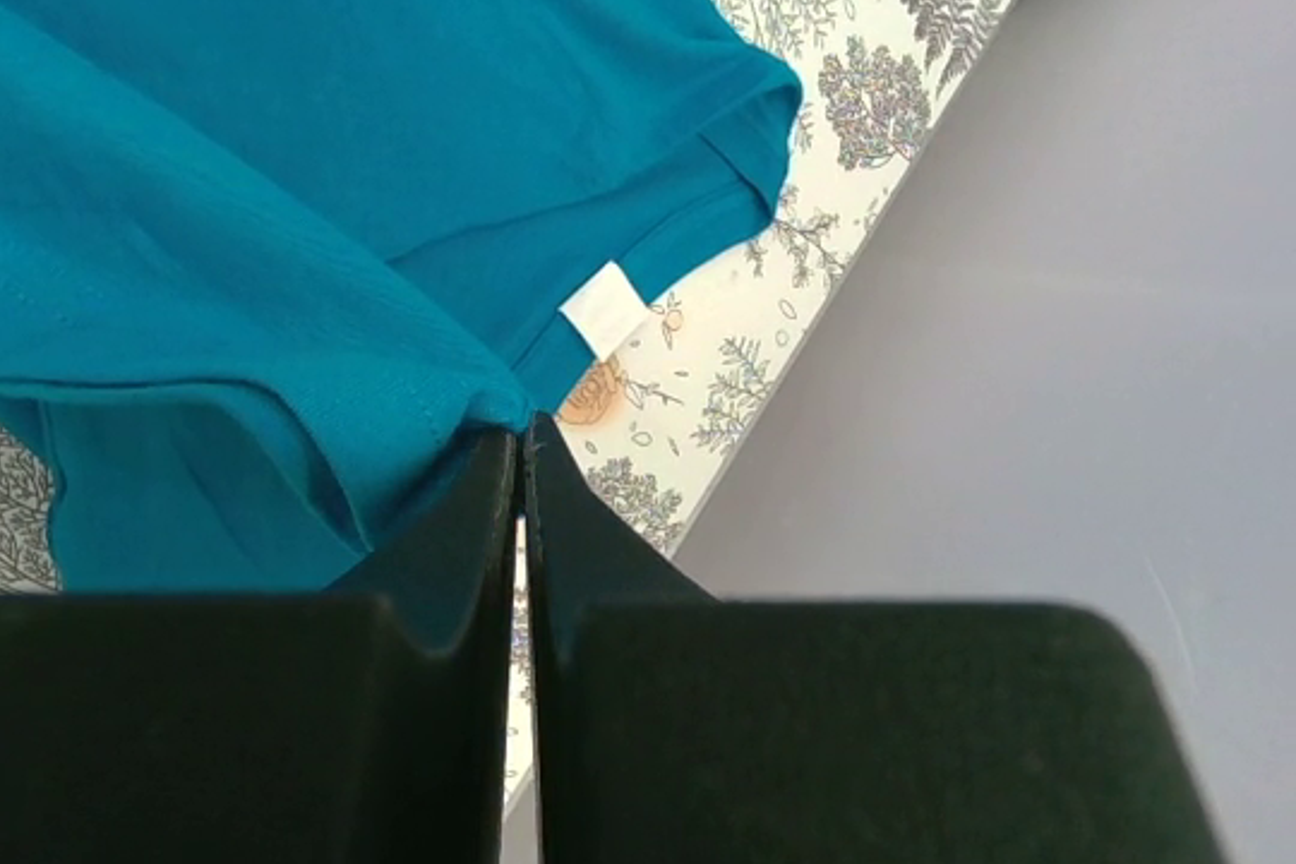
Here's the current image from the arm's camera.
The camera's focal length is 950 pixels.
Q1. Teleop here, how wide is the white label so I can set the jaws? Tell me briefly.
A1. The white label is approximately 2.5cm in width.

